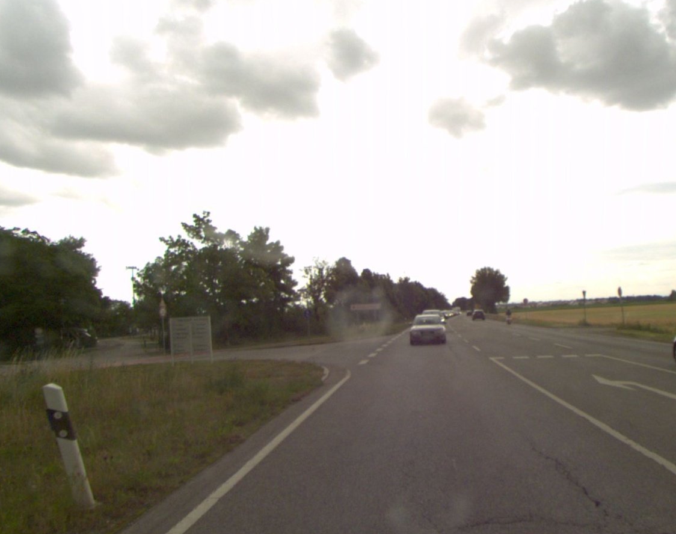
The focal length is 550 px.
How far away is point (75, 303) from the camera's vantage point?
2173 inches

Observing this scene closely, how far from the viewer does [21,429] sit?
341 inches

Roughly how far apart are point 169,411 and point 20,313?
168 feet

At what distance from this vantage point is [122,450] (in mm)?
7862

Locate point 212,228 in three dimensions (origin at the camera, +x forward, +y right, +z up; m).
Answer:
(41.35, -8.58, 2.60)

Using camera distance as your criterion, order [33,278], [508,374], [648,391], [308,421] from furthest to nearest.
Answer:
1. [33,278]
2. [508,374]
3. [648,391]
4. [308,421]

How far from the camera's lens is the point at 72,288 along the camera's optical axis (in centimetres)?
5477

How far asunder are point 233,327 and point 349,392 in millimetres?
32741

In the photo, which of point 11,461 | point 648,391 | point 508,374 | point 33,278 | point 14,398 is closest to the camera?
point 11,461

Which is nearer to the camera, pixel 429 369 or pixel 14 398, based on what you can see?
pixel 14 398

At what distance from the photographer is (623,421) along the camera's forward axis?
737 centimetres

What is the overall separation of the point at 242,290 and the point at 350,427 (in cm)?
3416

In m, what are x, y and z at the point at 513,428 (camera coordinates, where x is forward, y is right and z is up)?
(7.29, 2.51, -2.27)

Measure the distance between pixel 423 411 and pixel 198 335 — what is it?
42.4 feet

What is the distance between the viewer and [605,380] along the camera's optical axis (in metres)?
11.5

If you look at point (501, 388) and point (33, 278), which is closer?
point (501, 388)

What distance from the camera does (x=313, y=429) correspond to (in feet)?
26.5

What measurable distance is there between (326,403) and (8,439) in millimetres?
4955

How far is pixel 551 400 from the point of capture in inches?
369

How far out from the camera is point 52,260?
183ft

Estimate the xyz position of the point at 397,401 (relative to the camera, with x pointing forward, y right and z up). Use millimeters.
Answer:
(10142, 1196, -2549)

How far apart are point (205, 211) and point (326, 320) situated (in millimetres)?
25420

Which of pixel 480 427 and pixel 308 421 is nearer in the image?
pixel 480 427
